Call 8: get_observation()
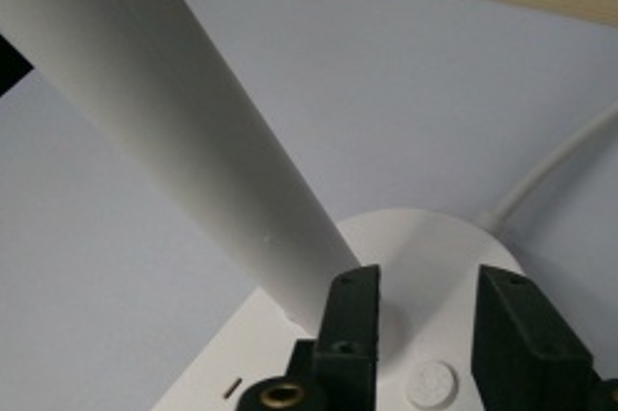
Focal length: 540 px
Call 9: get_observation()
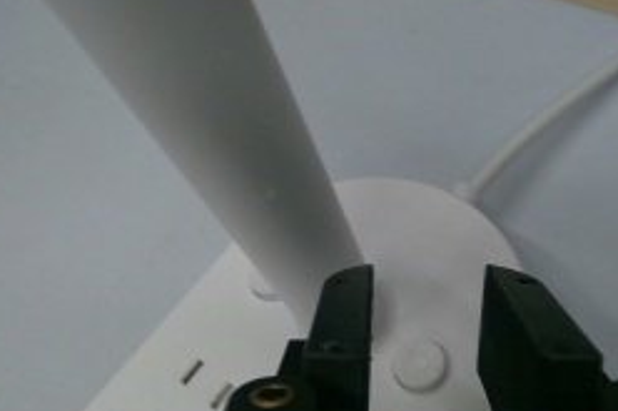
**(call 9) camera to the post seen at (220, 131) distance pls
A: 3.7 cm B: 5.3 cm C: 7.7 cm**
C

